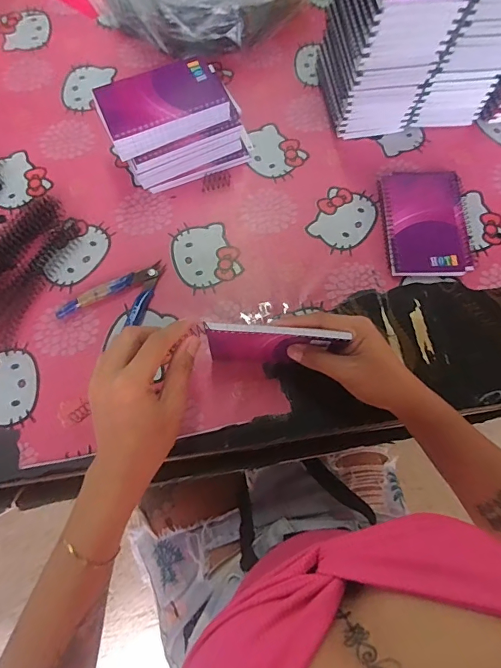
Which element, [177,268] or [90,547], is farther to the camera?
[177,268]

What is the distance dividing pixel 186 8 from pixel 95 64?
6.14 inches

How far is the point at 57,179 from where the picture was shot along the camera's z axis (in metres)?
0.532

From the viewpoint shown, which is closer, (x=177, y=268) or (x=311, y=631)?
(x=311, y=631)

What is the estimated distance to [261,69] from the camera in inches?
23.11

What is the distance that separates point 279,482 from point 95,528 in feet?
1.096

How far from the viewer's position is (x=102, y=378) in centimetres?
35.2

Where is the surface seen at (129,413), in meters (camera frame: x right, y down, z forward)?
(-0.092, 0.060, 0.338)

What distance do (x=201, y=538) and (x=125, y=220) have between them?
40.5 centimetres

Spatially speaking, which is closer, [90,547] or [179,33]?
[90,547]

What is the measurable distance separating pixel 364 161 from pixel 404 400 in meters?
0.315

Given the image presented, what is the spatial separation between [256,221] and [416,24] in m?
0.251

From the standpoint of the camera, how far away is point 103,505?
34.5 cm

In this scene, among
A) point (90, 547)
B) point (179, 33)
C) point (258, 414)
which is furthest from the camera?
point (179, 33)

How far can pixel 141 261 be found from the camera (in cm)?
49.7

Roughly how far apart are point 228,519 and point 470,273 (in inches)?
16.61

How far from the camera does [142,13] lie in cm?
55.7

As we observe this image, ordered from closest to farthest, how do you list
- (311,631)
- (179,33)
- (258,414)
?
(311,631), (258,414), (179,33)

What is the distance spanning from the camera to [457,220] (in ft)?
1.650

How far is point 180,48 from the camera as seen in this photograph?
0.577 meters

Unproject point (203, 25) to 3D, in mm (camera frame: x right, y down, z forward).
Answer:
(-60, -400, 541)

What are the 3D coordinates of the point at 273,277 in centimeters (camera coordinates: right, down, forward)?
(2.6, -6.6, 49.6)

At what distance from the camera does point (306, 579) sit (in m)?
0.289
